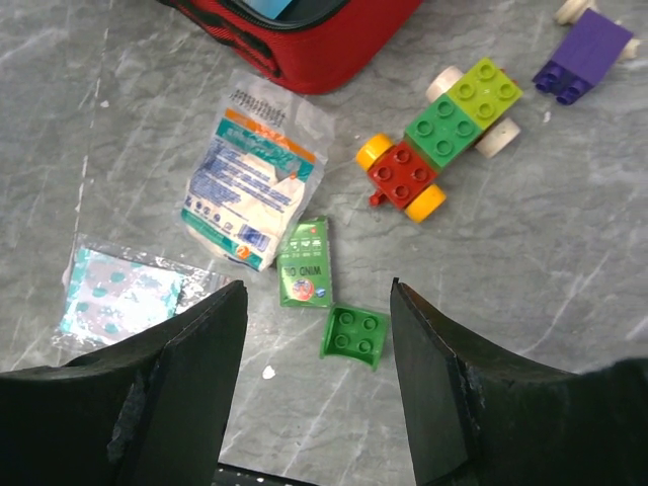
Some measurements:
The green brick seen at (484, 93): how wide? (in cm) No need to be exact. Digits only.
3
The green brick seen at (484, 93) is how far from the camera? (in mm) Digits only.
228
